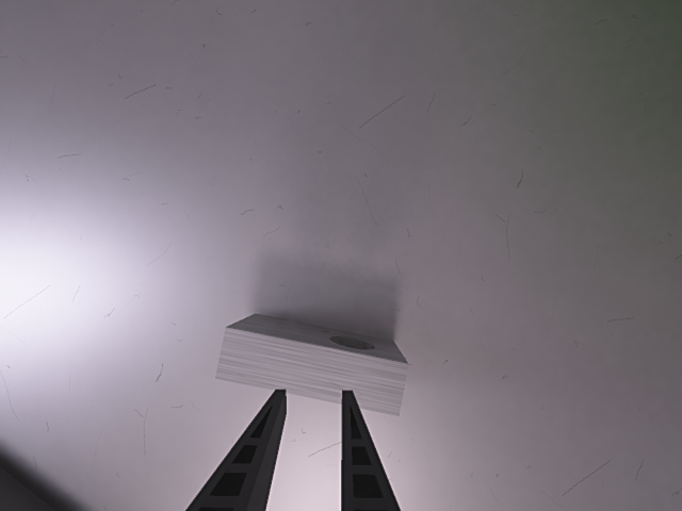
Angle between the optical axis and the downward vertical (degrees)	3
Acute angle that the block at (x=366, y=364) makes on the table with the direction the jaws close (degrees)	10
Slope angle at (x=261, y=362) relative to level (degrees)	0
